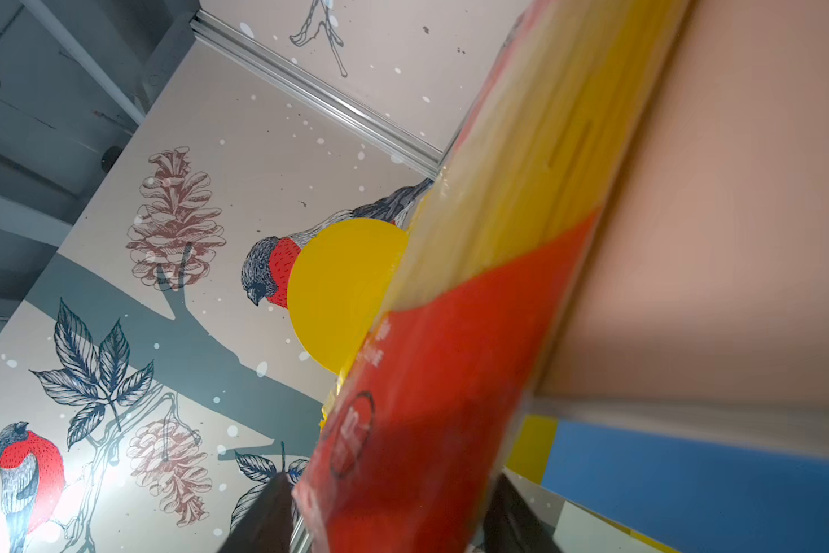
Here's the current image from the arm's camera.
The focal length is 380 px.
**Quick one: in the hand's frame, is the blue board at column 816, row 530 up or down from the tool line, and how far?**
Down 14.6 centimeters

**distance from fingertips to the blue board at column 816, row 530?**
About 31.0 centimeters

